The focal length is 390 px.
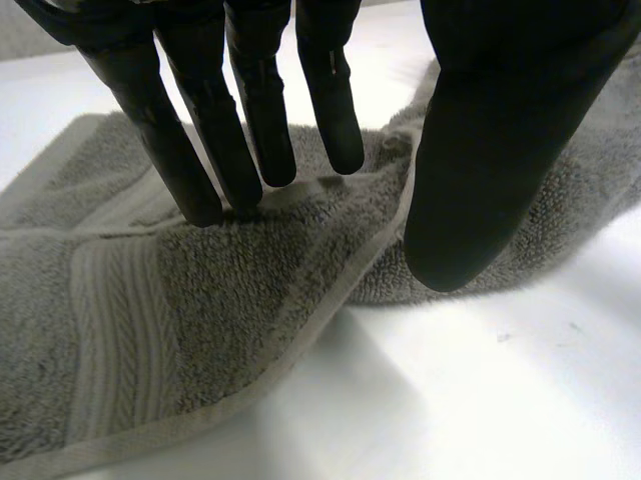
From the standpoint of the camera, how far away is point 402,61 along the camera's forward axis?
494 mm

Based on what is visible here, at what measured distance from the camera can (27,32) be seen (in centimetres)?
60.7
